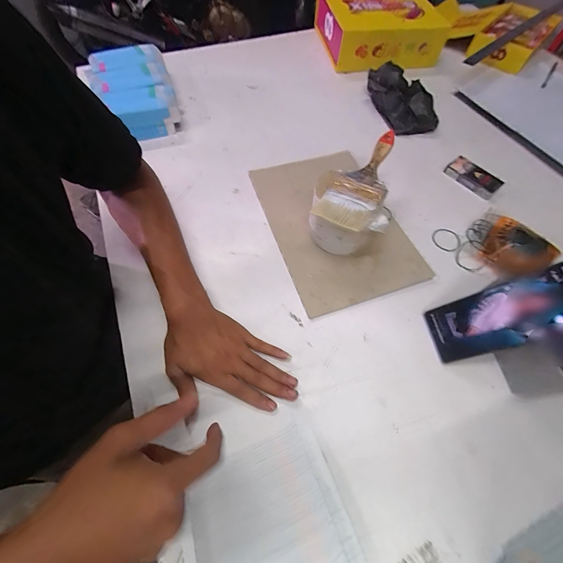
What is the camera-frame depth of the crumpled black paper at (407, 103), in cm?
62.6
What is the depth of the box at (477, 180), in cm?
54.3
